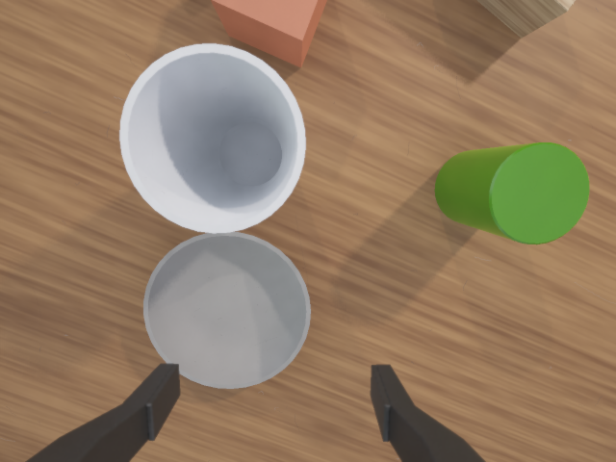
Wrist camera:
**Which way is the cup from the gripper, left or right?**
From what I can see, left.

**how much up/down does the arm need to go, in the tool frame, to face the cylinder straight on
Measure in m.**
0.057 m up in the wrist view.

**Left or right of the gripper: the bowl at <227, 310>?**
Looks like left.

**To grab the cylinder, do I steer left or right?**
Right, that's it.

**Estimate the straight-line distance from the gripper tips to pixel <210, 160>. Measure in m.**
The fingertips are 0.150 m from pixel <210, 160>.

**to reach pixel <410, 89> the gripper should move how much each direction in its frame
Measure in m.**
Move the gripper 0.080 m to the right, 0.121 m up and 0.149 m forward.

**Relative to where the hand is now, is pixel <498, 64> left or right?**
Right, as far as I can tell.

